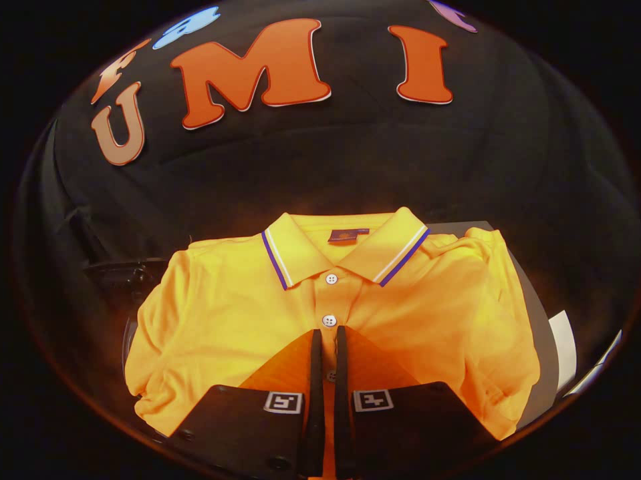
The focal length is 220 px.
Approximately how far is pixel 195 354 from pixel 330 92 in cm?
59.8

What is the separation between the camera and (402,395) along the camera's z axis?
6.0cm

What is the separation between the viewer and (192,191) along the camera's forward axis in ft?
1.91

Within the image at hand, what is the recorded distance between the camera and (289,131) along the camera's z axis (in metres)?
0.48

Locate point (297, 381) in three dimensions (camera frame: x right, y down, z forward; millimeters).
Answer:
(-12, 77, 83)

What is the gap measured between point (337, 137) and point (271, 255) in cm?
42.0

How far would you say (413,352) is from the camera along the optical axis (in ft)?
0.43

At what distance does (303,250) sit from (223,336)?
134 mm

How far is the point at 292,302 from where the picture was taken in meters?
0.20

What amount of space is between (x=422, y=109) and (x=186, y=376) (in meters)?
0.72

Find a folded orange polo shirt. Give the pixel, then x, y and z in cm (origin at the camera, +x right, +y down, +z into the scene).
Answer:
(323, 314), at (0.2, 7.3, 17.8)

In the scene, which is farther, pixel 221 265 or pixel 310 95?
pixel 310 95

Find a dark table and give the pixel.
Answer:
[589, 258]

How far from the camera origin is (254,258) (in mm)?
248

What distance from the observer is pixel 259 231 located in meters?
0.72

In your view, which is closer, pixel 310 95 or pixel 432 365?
pixel 432 365

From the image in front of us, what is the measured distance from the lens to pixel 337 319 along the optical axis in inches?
6.80

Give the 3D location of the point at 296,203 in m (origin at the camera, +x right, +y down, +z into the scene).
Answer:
(-0.072, -0.126, 0.640)

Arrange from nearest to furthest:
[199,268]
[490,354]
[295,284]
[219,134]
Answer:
[490,354] → [295,284] → [199,268] → [219,134]
